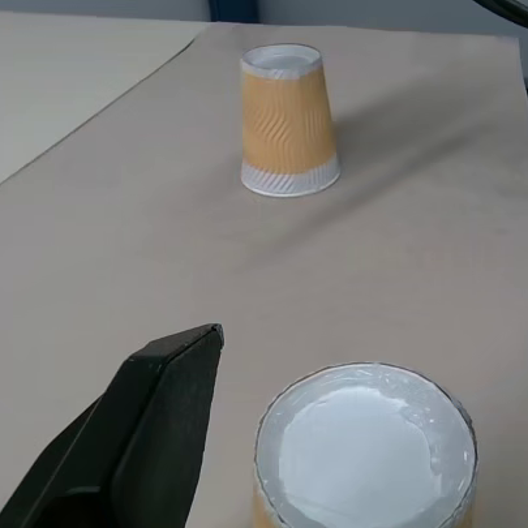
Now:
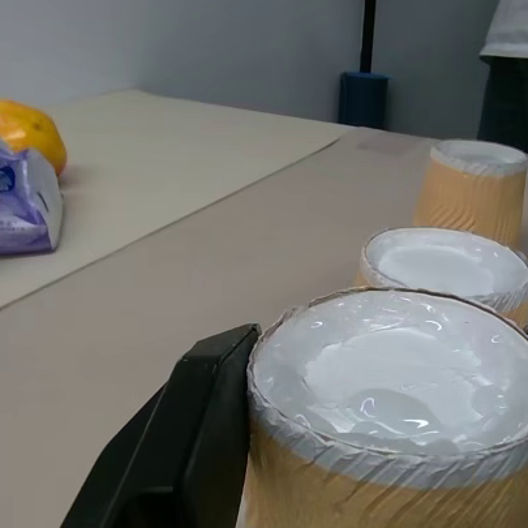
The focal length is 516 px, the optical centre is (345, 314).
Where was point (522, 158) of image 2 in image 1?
[317, 57]
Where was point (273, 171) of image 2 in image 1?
[128, 88]
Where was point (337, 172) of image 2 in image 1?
[191, 79]
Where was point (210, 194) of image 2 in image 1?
[70, 123]
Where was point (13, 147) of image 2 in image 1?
out of view
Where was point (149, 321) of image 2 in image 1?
[34, 248]
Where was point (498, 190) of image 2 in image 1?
[298, 90]
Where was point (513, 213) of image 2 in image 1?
[317, 106]
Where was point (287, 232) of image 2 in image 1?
[146, 149]
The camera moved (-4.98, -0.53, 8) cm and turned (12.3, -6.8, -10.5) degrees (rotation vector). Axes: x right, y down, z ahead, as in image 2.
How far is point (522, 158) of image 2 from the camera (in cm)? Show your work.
Same point in image 1: (317, 57)
Lens distortion: small
Corrected for the turn = (317, 57) rotated by (-12.3, 6.8, 10.5) degrees = (412, 187)
Shift in x = 412 − 522 = -110 px
Pixels from centre = 412 − 345 = 67 px
Depth = (focal length × move right − pixels from centre × move ahead) / shift = (516 × (-4.98) − 67 × 8) / (-110) = (-2569.68 − 536) / (-110) = -3105.68 / (-110) = 28.2 cm
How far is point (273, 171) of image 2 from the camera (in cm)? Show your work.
Same point in image 1: (128, 88)
Lens distortion: too large to triangulate
Depth by eye ≈ 49.8 cm
